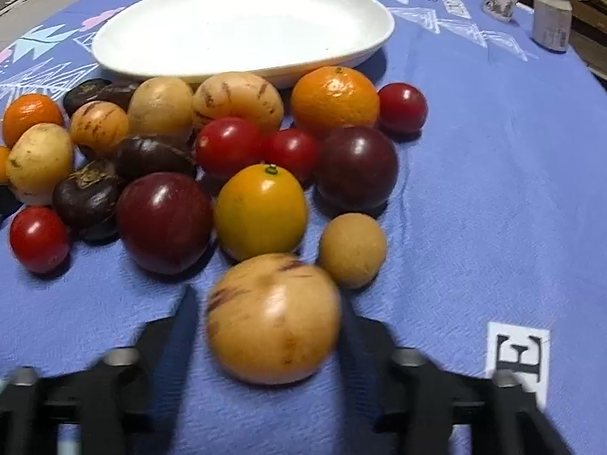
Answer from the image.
Operator: Give your best guess for how wide the small round tan fruit at (273, 308) is. I need it in cm.
Robot: 4.0 cm
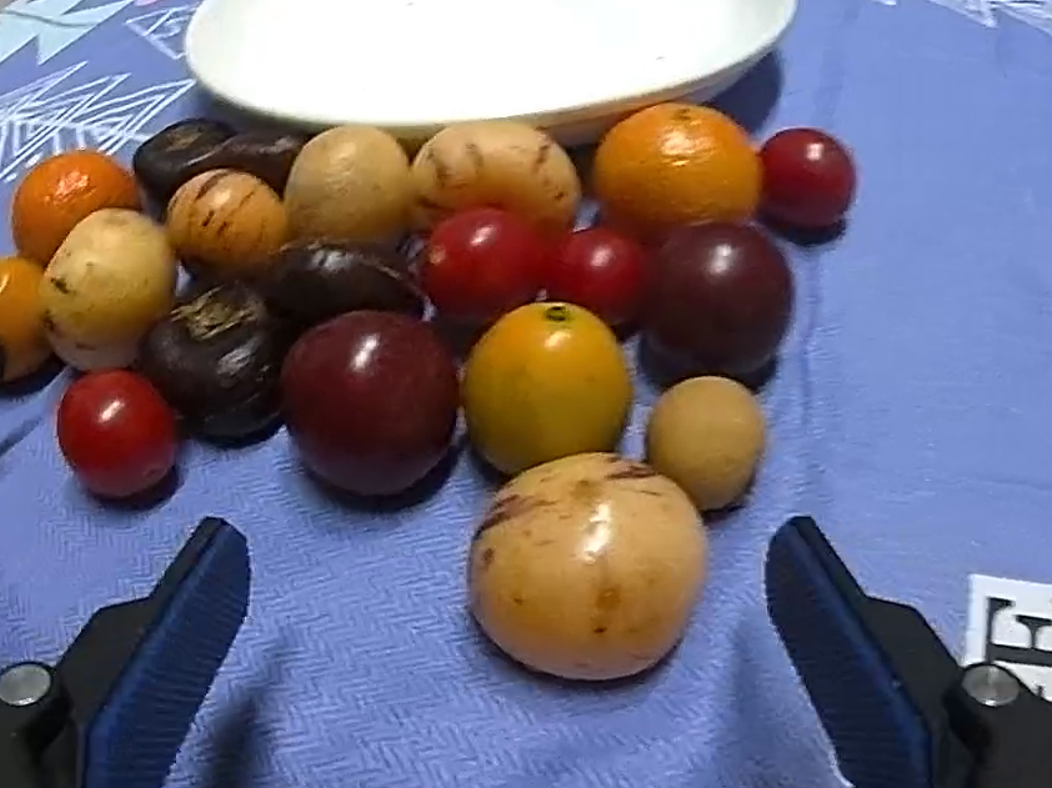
Operator: Give your best guess for how wide the dark fruit at (366, 389) is. I need it in cm.
Robot: 3.7 cm
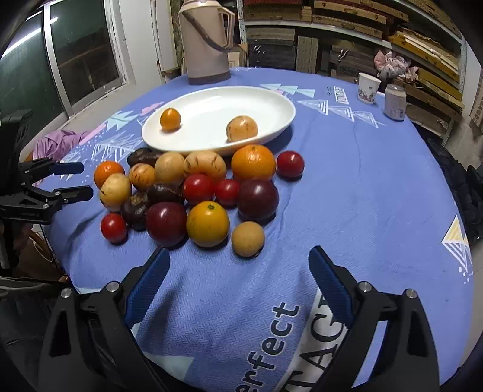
Operator: Give your best guess for how wide the small tan round fruit at (247, 236) is. I need it in cm.
Robot: 2.6 cm
